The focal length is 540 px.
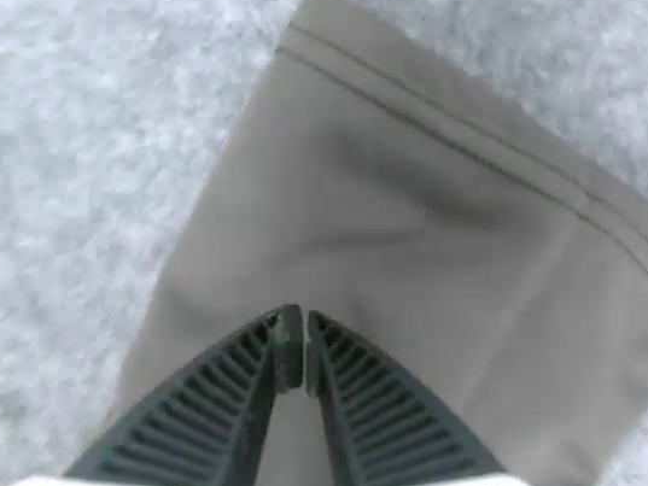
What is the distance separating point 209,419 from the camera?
0.312 feet

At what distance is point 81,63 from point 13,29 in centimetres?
2.0

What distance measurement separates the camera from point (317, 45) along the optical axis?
6.31 inches

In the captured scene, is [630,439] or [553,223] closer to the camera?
[553,223]

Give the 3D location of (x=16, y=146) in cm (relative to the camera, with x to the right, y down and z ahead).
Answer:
(-8.8, -2.8, 15.9)

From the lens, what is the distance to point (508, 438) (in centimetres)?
16.9

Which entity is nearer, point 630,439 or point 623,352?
point 623,352

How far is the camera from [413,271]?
0.164 metres

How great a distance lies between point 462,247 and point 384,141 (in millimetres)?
40

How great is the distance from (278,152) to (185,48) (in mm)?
40

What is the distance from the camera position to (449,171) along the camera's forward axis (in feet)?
0.519

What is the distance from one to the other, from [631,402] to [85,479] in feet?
0.539

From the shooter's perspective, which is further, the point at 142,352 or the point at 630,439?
the point at 630,439

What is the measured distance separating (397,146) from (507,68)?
0.150ft

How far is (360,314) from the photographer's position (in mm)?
164

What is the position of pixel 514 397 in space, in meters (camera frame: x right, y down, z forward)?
(0.059, 0.048, 0.169)

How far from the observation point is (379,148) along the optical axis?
0.513 feet

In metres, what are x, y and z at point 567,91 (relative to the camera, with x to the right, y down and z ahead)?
(0.077, -0.048, 0.169)

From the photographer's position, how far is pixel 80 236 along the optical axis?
0.543 feet

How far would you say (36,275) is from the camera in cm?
16.6

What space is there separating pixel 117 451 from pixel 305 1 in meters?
0.129
